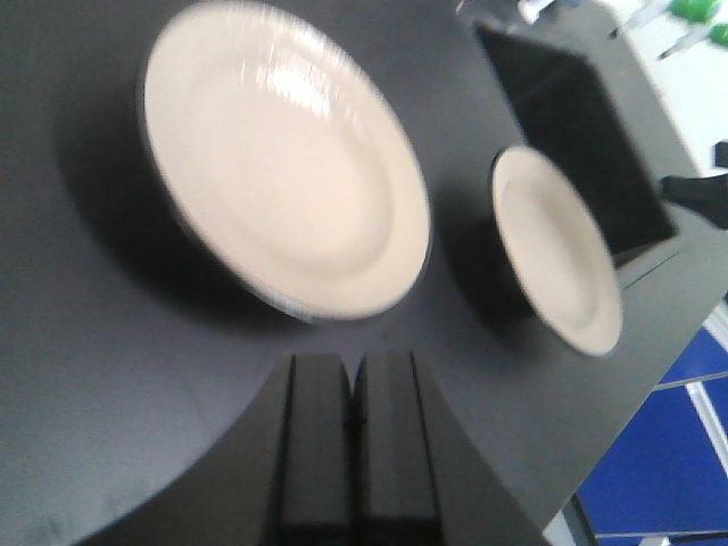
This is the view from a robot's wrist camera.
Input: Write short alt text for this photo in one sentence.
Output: A gripper's view of two round cream dishes on a dark surface near a black container.
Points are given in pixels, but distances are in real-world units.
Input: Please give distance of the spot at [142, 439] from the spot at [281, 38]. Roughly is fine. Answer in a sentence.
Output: Between the spot at [142, 439] and the spot at [281, 38], the distance is 26 cm.
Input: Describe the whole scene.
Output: Two round, cream-coloured dish-like objects rest on a dark grey surface, one nearer the camera than the other. A black rectangular container is at the upper right, with a bright blue area at the right edge. The dark fingers of a gripper reach in from the bottom.
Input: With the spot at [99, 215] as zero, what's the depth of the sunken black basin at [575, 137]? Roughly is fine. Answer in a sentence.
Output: From the viewpoint, the sunken black basin at [575, 137] is farther than the spot at [99, 215] by approximately 82 cm.
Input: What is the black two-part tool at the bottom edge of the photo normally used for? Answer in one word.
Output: Gripping
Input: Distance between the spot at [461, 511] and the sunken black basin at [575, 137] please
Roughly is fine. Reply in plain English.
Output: Straight-line distance, the spot at [461, 511] to the sunken black basin at [575, 137]: 117 cm.
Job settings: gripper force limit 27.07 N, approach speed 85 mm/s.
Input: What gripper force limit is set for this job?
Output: 27.07 N
